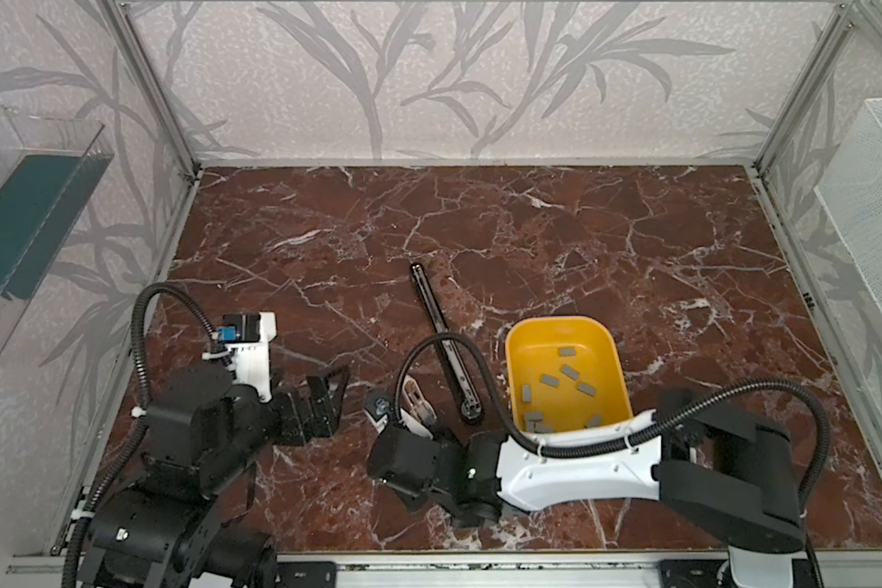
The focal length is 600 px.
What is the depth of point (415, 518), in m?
0.82
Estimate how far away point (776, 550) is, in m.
0.48
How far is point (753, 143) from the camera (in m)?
1.26
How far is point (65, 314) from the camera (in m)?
0.89
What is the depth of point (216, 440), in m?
0.53
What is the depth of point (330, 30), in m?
1.04
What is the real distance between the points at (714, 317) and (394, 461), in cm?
64.3
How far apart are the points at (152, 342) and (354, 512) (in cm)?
43.8
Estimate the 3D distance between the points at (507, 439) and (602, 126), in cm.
78.3
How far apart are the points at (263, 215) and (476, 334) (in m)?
0.47
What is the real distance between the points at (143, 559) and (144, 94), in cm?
85.3
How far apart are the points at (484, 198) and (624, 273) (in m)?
0.30
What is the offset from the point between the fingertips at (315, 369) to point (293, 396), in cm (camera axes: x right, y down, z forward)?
0.2, 0.0, -10.7
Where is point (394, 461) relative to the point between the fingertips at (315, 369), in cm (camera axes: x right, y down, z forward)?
10.3, 7.0, -9.8
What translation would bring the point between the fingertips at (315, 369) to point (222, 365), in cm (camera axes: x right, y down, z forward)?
-4.6, -4.6, -17.0
